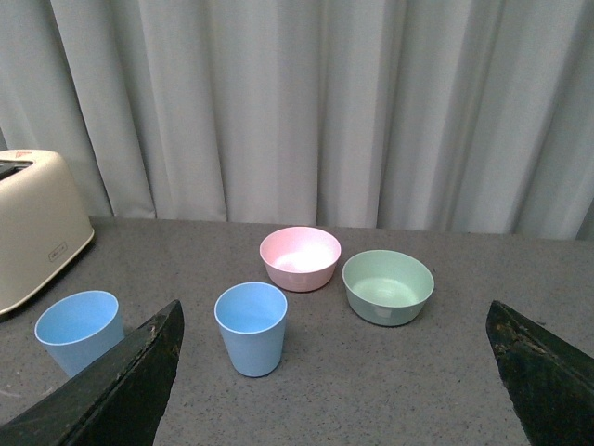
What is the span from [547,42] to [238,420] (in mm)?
639

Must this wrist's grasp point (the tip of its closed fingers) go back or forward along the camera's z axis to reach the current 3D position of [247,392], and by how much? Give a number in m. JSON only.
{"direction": "forward", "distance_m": 0.296}

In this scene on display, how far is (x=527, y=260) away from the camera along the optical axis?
603 millimetres

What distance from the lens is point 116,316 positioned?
15.12 inches

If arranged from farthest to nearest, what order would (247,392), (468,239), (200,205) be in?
1. (200,205)
2. (468,239)
3. (247,392)

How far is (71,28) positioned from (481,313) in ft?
2.311

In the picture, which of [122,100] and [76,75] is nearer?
[76,75]

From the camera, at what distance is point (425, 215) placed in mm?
687

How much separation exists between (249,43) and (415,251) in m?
0.424

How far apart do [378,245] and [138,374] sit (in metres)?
0.596

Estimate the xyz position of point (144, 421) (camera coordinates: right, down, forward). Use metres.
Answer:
(-0.033, 0.042, 0.079)

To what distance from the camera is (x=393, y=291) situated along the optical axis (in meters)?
0.533

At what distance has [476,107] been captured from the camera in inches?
24.30

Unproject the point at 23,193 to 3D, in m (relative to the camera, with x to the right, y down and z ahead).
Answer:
(-0.374, -0.046, 0.499)

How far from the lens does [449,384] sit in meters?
0.403

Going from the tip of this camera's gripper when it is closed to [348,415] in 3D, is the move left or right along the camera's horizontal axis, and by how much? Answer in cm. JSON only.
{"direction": "right", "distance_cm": 4.4}

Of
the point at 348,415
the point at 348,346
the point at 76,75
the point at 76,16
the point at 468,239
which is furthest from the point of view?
the point at 468,239

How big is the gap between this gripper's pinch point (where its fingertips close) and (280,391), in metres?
0.336

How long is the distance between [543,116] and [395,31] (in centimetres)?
26.8

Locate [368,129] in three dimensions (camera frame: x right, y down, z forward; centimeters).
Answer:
(11.5, -15.9, 60.1)

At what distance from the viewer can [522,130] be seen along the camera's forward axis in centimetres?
59.3

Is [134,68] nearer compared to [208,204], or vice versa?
[134,68]

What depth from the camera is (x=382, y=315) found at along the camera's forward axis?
45.6 centimetres

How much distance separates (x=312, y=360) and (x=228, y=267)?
22.2 centimetres

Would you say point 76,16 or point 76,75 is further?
point 76,75

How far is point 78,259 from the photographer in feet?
2.001

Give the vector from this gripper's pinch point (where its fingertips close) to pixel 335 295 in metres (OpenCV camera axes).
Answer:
(0.046, 0.075, 0.430)
